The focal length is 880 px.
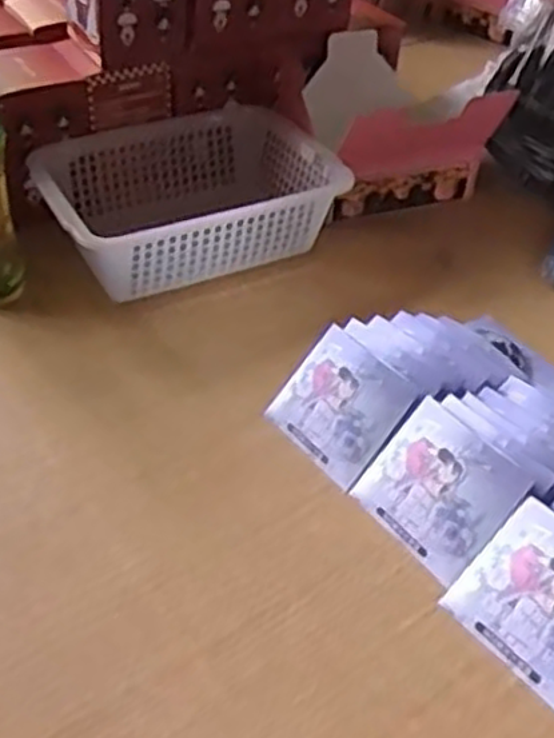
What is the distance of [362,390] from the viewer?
62.6 centimetres

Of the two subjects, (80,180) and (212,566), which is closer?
(212,566)

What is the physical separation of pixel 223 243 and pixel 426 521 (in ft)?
0.985

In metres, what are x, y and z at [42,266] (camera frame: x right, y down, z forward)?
(-0.218, -0.095, 0.801)

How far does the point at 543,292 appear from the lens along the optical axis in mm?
811

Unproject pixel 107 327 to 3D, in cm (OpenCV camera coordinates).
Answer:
(-14.6, -3.6, 74.9)

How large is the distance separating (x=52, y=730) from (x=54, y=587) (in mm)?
91

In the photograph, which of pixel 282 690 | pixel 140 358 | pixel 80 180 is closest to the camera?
pixel 282 690

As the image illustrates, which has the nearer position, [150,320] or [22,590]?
[22,590]

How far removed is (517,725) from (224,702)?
0.520 feet

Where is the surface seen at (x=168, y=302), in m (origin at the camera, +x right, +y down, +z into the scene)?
(-0.095, -0.059, 0.767)

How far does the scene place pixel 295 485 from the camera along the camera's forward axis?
2.043 ft

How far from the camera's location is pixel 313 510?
60.8 centimetres

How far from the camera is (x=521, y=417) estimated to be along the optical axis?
25.10 inches

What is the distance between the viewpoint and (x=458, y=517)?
572mm

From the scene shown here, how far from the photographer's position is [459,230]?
0.886 meters

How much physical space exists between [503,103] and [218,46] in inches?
10.99

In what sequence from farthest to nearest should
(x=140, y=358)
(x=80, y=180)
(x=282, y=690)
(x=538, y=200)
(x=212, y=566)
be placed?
(x=538, y=200), (x=80, y=180), (x=140, y=358), (x=212, y=566), (x=282, y=690)

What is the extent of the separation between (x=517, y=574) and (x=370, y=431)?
0.432 feet

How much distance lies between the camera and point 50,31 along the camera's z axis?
84.3 centimetres

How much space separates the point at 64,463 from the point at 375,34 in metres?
0.550

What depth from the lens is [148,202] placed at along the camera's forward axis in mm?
854

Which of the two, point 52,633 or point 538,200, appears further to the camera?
point 538,200
